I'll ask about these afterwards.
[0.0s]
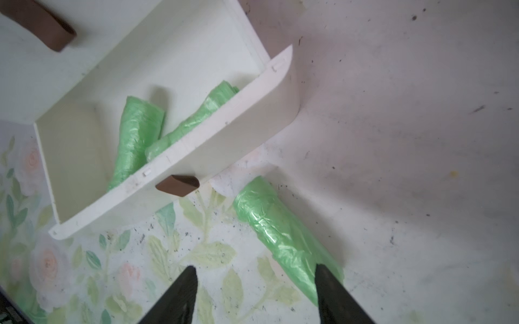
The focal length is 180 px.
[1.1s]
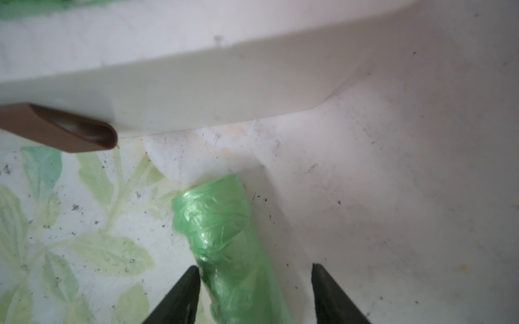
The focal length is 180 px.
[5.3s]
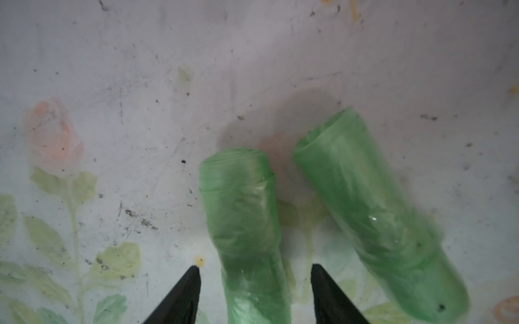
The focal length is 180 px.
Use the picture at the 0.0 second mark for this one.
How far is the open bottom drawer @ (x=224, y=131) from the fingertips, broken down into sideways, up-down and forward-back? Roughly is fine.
left by 0.02 m / up by 0.05 m / forward by 0.07 m
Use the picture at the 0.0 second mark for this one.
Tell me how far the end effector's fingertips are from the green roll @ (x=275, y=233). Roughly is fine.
roughly 0.06 m
